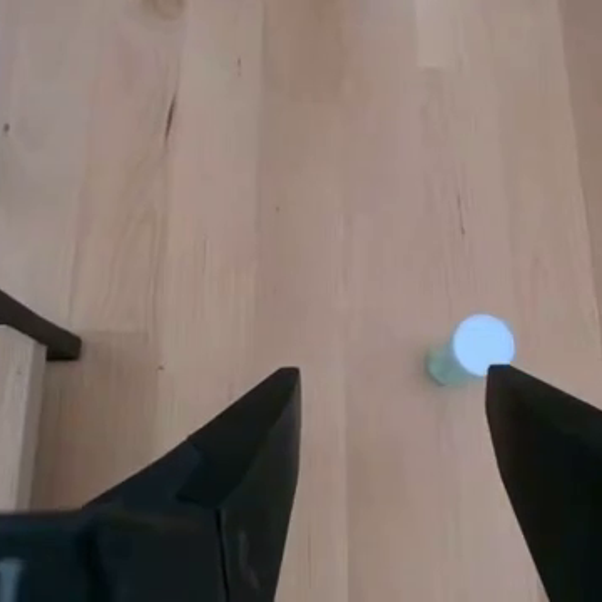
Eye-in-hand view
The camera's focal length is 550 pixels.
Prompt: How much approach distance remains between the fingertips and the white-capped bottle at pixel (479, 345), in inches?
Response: 4.4 inches.

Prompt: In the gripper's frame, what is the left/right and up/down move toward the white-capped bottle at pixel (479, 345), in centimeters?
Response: Right by 4.3 centimeters, down by 4.1 centimeters.

